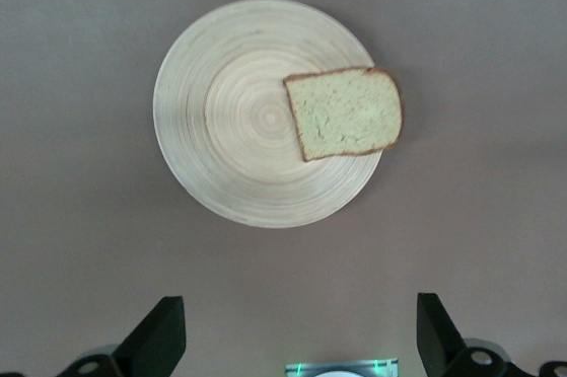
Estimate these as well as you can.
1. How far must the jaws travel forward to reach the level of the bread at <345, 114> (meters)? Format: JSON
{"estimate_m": 0.334}
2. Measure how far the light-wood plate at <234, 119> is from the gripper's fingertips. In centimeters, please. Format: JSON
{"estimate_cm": 40.4}
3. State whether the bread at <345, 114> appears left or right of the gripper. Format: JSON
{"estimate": "right"}
